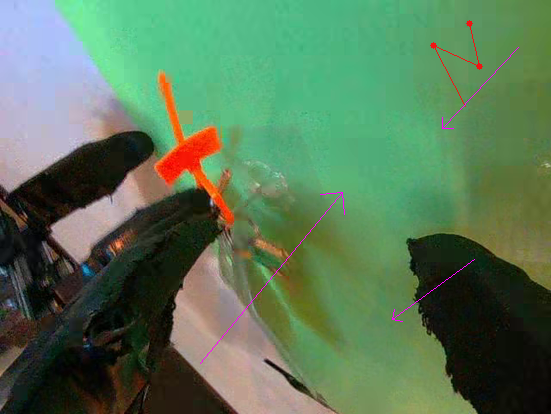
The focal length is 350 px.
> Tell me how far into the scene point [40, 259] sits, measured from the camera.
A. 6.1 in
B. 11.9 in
A
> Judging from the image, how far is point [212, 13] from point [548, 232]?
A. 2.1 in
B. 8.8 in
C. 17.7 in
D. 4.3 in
D
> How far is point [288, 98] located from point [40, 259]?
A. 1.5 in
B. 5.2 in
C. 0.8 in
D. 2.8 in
B
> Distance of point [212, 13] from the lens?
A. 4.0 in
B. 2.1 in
A
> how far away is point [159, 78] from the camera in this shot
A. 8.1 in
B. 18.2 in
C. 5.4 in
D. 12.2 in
C
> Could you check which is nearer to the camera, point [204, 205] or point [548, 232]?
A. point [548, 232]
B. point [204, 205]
A
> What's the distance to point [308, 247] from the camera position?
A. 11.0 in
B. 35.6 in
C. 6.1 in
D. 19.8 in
C
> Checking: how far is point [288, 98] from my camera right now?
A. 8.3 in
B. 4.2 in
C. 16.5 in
B
